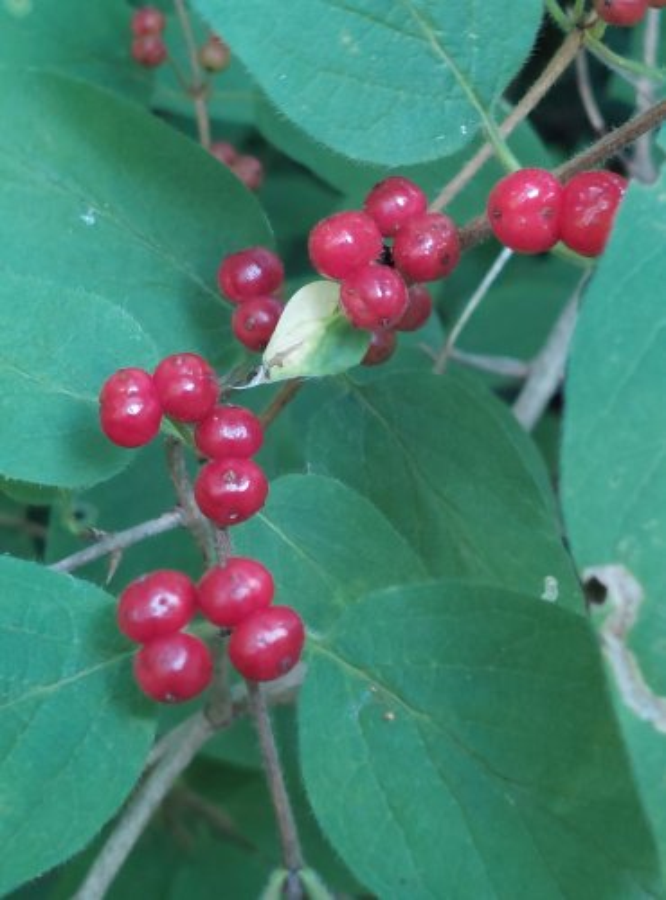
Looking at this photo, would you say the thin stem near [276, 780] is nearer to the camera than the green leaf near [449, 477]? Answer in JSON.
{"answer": true}
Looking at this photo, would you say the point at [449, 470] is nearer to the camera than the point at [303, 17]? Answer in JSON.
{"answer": false}
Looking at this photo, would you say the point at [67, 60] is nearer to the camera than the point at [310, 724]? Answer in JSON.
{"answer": false}
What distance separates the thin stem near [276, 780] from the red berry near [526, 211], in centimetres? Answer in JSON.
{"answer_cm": 5.1}
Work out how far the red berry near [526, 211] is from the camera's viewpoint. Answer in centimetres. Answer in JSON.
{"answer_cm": 15.7}
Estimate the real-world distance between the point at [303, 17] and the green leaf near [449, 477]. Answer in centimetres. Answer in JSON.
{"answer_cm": 4.8}
